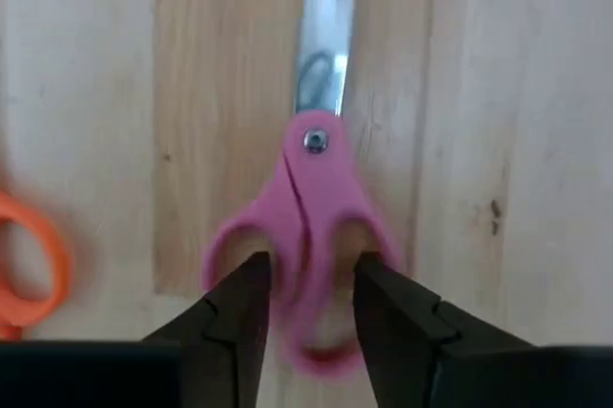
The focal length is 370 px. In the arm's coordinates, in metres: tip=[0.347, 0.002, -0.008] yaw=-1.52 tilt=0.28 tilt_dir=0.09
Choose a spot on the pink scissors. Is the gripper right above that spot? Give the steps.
Pink scissors: pixel (313, 197)
Spot straight below the gripper: (310, 268)
Error right in the picture: about 0.000 m
Error up in the picture: about 0.021 m
Picture right, in the arm's axes = (cos(yaw), sin(yaw)) = (cos(-1.52), sin(-1.52)) = (0.051, -0.999)
Picture up, in the arm's axes = (-sin(yaw), cos(yaw)) = (0.999, 0.051)
Move = error right * picture right + error up * picture up = 0.000 * (0.051, -0.999) + 0.021 * (0.999, 0.051) = (0.021, 0.001) m
Target = tip + move = (0.347, 0.002) + (0.021, 0.001) = (0.368, 0.003) m
Length of the move = sqrt(0.021^2 + 0.001^2) = 0.021 m
Lined up (within 0.02 m)? 0.021 >= 0.02, so no
